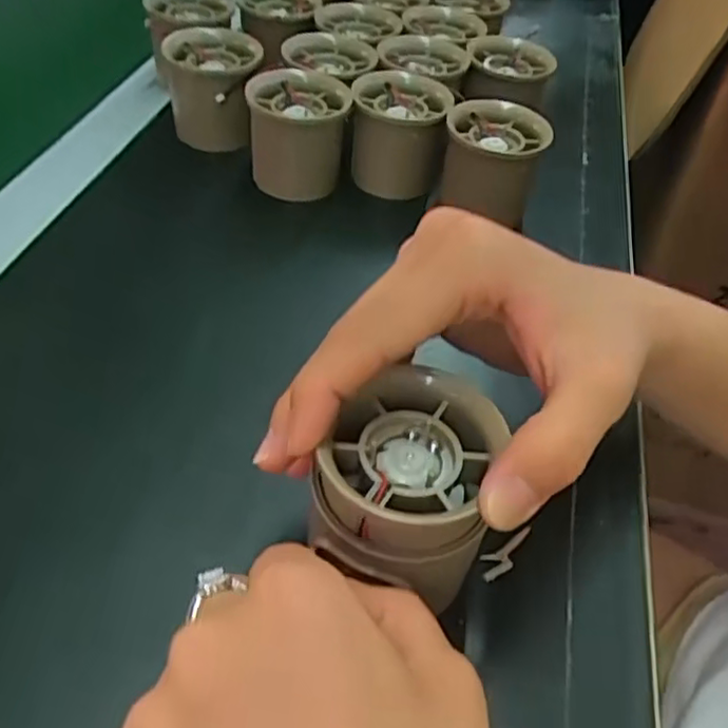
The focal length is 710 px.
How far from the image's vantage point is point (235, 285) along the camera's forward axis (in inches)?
16.57

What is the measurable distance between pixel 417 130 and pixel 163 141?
165mm

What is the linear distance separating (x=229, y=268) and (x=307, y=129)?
0.101 m

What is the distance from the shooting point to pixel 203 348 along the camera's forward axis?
430 mm

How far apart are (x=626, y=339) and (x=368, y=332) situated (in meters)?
0.081

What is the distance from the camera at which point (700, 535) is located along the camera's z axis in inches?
26.17

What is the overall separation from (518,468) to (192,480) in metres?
0.297

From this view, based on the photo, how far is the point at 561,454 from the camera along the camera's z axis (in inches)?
7.30

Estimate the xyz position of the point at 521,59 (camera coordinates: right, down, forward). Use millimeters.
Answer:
(102, -196, 454)

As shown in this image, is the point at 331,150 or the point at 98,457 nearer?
the point at 331,150

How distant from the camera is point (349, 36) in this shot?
0.462m

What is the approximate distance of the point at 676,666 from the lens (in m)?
0.410

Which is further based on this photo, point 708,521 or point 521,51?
point 708,521

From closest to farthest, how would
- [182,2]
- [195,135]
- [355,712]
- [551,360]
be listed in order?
[355,712]
[551,360]
[195,135]
[182,2]

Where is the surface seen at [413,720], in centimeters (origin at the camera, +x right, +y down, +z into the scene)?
(1.0, 7.3, 14.5)

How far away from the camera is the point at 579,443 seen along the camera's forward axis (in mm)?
186

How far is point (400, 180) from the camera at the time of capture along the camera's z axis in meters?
0.409

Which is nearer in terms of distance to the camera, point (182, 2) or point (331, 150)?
point (331, 150)

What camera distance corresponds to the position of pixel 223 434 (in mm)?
441

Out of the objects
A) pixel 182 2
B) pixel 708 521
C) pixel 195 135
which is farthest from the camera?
pixel 708 521

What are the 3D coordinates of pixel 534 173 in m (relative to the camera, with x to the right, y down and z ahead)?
(0.091, -0.102, 0.376)

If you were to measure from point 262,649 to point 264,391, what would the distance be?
0.297 meters

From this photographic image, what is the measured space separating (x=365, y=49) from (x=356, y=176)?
91mm
